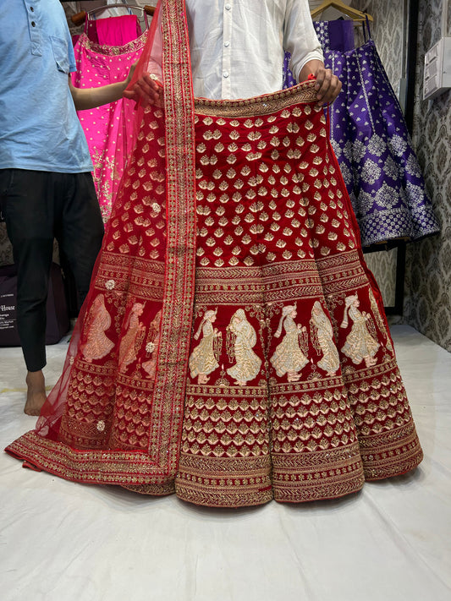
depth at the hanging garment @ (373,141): 2.8 m
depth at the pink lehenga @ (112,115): 2.8 m
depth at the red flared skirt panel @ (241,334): 1.7 m
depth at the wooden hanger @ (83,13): 2.9 m
